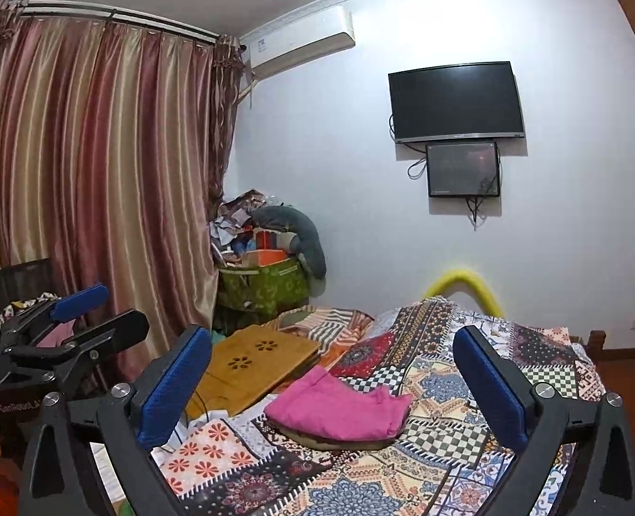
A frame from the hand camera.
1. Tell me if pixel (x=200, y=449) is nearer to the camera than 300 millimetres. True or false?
False.
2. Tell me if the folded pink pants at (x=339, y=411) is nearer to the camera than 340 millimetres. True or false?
False.
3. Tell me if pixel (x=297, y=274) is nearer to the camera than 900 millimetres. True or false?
False.
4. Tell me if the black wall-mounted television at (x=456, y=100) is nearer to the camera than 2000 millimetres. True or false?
True.
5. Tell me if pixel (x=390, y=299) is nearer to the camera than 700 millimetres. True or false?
False.
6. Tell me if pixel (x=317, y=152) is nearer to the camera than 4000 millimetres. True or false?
True.
